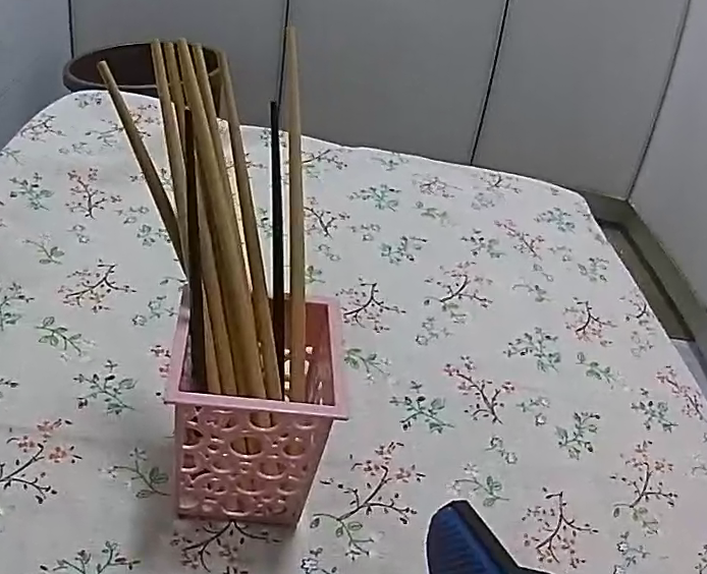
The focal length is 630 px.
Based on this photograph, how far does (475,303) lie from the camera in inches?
19.96

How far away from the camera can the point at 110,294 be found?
1.394ft

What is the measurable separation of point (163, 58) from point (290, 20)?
876mm

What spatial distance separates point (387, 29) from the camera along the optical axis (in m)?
1.09

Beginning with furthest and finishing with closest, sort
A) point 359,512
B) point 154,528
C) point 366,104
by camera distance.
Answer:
point 366,104, point 359,512, point 154,528

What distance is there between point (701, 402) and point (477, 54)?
0.84 meters

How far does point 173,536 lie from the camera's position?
29.6 centimetres

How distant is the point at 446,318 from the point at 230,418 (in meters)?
0.26

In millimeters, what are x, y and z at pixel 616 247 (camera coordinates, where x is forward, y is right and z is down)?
(1318, 596, -94)

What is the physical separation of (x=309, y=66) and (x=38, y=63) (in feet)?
1.59

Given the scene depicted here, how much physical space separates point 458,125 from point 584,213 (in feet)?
1.92

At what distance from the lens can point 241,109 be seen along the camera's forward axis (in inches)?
45.58

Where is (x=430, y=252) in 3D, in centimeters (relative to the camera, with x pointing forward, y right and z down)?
(54.9, 6.8, -3.0)

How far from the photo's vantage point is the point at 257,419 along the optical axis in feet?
0.86

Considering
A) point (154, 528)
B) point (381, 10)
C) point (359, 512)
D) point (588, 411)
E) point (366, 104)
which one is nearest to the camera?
point (154, 528)

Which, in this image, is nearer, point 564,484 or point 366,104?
point 564,484

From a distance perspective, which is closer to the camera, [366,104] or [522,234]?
[522,234]

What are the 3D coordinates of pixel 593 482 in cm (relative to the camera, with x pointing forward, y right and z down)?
(38.5, 16.7, 12.3)

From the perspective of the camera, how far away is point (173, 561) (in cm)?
28.5

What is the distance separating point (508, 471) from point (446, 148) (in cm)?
95.4

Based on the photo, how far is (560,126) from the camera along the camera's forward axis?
1229mm

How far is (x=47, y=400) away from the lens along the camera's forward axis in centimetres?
34.0
